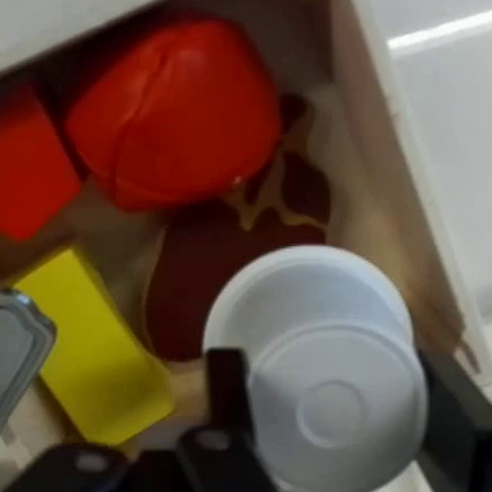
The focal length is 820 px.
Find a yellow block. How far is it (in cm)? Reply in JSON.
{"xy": [90, 347], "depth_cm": 24.8}
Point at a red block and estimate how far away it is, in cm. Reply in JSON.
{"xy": [9, 172], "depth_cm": 22.2}
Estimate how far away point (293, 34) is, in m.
0.25
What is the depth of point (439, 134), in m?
0.27
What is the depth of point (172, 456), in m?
0.13
